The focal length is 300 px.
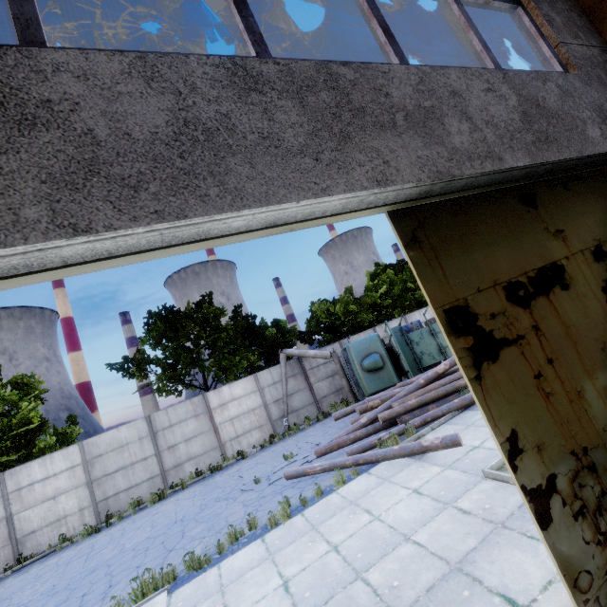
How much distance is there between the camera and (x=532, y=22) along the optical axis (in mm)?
3193

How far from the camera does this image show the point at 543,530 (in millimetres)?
1581

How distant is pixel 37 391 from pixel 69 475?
558 cm

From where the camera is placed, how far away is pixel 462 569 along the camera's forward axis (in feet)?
13.3

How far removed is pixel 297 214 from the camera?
158 centimetres

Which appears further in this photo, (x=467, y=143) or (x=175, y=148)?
(x=467, y=143)

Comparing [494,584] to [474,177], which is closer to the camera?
[474,177]

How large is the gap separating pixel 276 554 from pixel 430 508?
124 inches

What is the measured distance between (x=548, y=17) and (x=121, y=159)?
15.0 ft

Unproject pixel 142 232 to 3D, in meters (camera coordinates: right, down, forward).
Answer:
(-0.65, -0.28, 1.22)

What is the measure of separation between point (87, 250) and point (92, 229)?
0.40 feet

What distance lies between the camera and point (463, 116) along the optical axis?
2129mm

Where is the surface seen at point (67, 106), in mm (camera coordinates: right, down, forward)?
(-962, -803, 1238)

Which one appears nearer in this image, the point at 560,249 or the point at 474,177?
the point at 474,177

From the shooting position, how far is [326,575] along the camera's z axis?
493 centimetres

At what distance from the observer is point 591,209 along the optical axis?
2.71m

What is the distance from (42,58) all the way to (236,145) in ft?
2.75

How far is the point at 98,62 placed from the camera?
134cm

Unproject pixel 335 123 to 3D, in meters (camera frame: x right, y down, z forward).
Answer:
(0.18, -1.01, 1.70)

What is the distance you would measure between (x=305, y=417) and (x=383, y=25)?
17.2 metres

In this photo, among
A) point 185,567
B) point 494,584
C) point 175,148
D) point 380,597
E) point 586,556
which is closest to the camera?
point 175,148

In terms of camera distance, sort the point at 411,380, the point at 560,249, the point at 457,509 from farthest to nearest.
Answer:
the point at 411,380 > the point at 457,509 > the point at 560,249

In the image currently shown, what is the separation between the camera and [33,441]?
1502 cm
